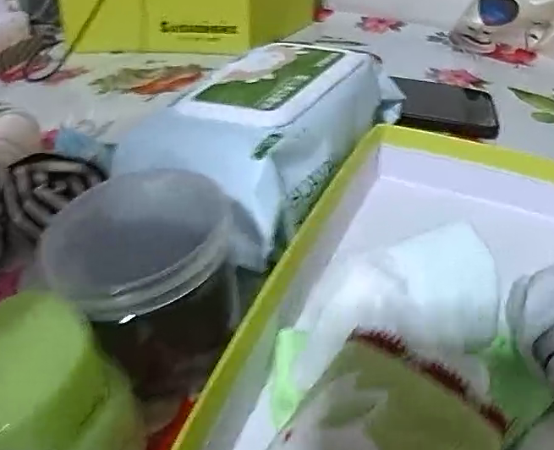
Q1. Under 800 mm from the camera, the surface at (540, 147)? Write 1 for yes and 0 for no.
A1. 1

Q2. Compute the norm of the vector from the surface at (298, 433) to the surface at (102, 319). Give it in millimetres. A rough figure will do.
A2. About 70 mm.

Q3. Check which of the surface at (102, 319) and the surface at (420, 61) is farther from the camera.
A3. The surface at (420, 61).

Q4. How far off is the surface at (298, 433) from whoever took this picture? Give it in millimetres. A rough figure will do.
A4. About 130 mm.

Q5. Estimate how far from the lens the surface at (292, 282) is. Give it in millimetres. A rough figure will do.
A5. About 202 mm.

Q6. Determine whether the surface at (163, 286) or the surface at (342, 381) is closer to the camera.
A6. The surface at (342, 381).

